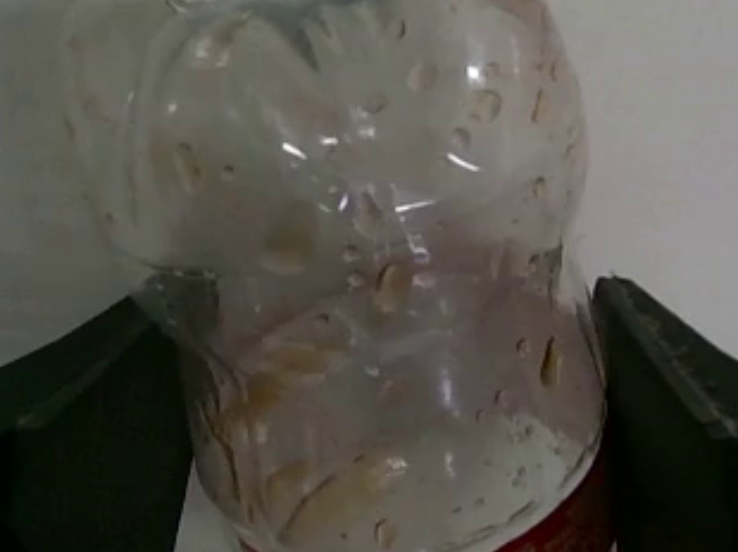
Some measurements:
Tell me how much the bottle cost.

Can't tell from the photo.

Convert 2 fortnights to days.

Two fortnights are 28 days.

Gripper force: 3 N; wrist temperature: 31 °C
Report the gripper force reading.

3 N

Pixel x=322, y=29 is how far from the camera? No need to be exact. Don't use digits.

Eleven centimetres.

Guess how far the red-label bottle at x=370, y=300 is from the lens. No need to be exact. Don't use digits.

Eleven centimetres.

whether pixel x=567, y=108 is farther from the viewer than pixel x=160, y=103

Yes.

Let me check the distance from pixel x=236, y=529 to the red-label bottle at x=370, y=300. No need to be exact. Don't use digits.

Three centimetres.

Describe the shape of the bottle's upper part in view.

It is rounded and bulging, narrowing to a waist below.

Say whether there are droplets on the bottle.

Yes, there are droplets on the bottle.

